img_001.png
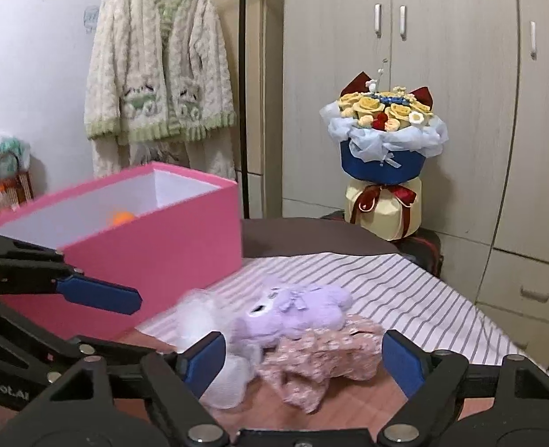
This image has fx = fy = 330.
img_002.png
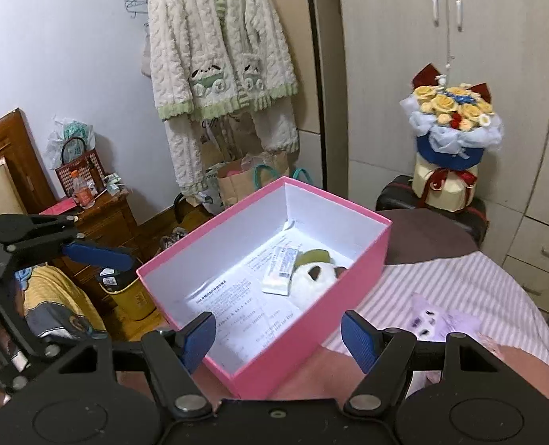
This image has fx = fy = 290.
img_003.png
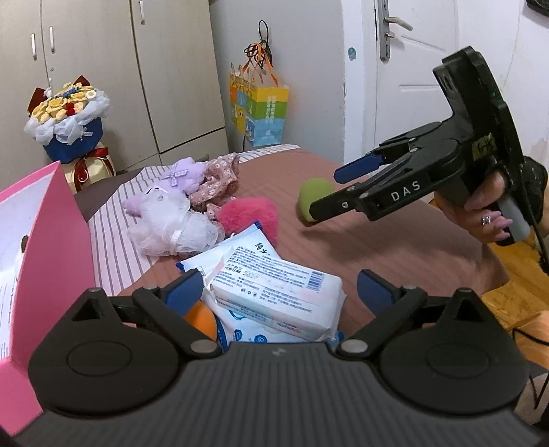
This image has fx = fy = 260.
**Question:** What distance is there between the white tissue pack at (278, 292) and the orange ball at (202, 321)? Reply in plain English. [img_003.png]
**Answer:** Measured point to point, the white tissue pack at (278, 292) and the orange ball at (202, 321) are 5.4 centimetres apart.

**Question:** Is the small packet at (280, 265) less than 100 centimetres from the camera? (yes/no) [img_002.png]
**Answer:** Yes.

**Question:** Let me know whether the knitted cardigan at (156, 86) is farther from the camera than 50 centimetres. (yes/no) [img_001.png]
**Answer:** Yes.

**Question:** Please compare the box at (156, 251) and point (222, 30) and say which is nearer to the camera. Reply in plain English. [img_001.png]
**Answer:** Between the box at (156, 251) and point (222, 30), the one closer to the camera is the box at (156, 251).

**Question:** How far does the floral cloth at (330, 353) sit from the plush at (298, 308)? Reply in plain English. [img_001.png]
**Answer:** Taking depth into account, the plush at (298, 308) and the floral cloth at (330, 353) are 5.7 centimetres apart.

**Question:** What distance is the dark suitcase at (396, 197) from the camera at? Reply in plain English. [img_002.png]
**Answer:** The dark suitcase at (396, 197) is at a depth of 86.0 centimetres.

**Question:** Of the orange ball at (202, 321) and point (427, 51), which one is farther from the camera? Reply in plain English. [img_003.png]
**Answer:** Between point (427, 51) and the orange ball at (202, 321), the more distant from the lens is point (427, 51).

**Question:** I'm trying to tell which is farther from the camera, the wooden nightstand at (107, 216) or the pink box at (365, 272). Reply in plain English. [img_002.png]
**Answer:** Of the wooden nightstand at (107, 216) and the pink box at (365, 272), the more remote from the camera is the wooden nightstand.

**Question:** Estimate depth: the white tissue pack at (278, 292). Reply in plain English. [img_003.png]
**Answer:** The distance from the camera to the white tissue pack at (278, 292) is 15.1 centimetres.

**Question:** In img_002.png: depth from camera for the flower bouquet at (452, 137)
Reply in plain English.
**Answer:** The range from the camera to the flower bouquet at (452, 137) is 56.9 centimetres.

